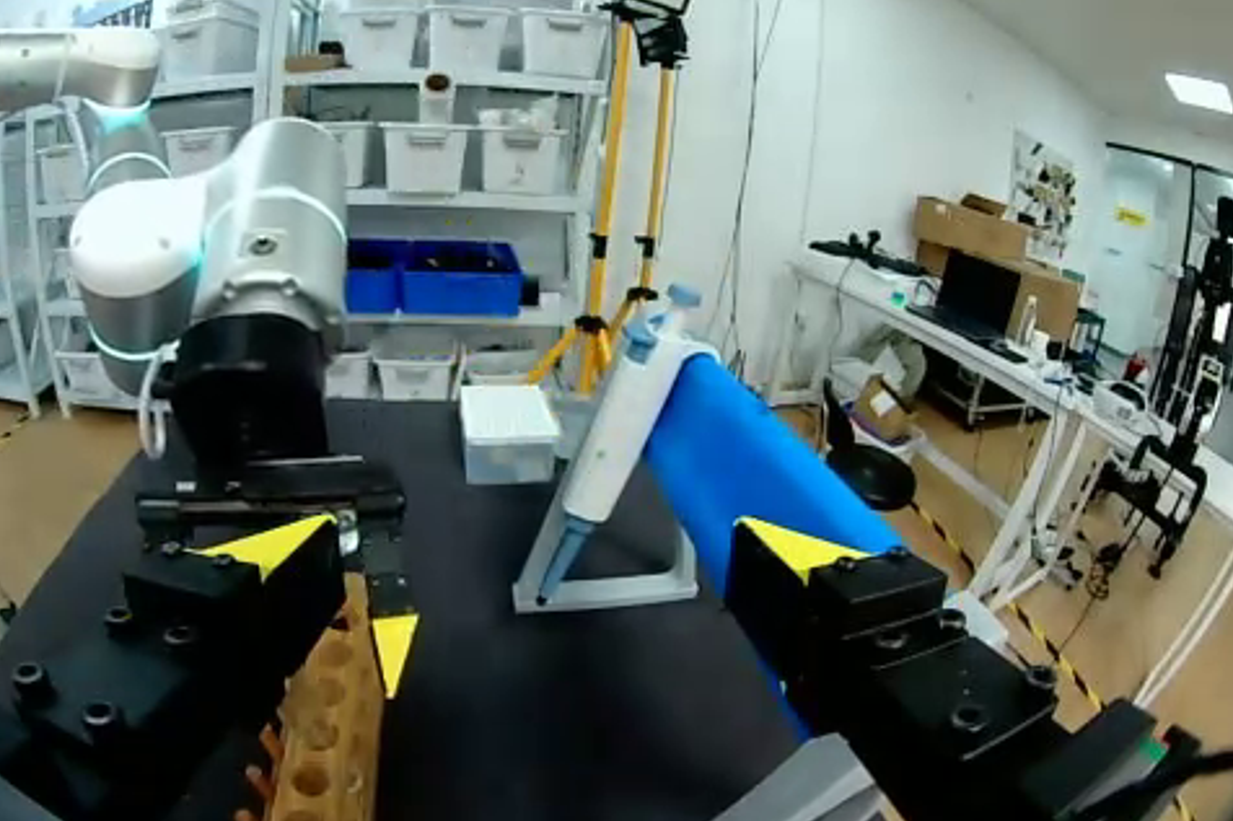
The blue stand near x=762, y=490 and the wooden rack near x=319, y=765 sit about 25.4 centimeters from each other.
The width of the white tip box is 10.8 centimeters.
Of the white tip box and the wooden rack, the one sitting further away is the white tip box.
